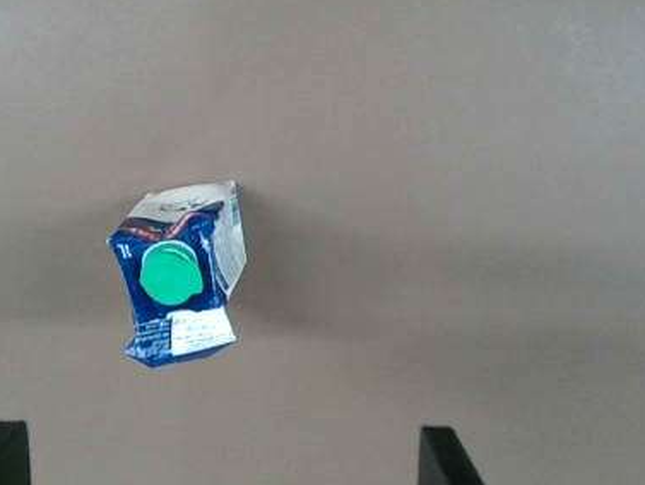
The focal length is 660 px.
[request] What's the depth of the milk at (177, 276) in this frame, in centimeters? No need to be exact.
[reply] 34
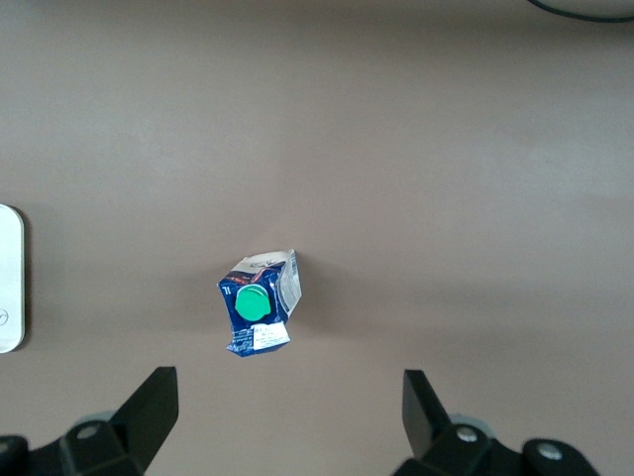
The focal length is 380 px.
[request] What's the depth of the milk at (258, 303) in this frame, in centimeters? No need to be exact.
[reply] 35
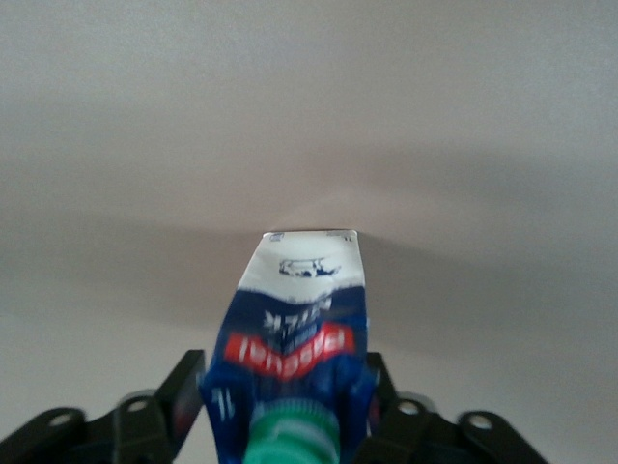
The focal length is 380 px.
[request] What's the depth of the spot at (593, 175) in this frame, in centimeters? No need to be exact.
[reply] 26
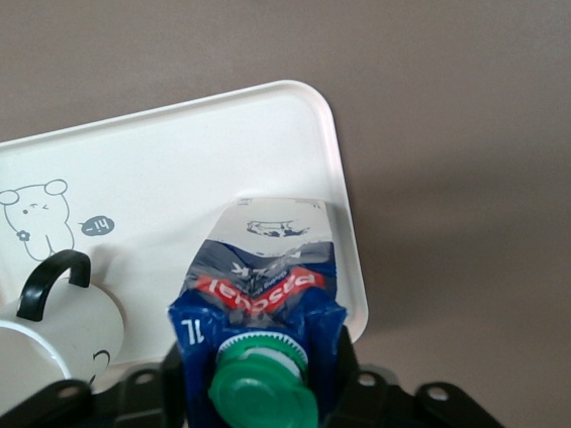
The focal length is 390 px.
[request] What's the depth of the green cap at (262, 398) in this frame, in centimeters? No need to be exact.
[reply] 11
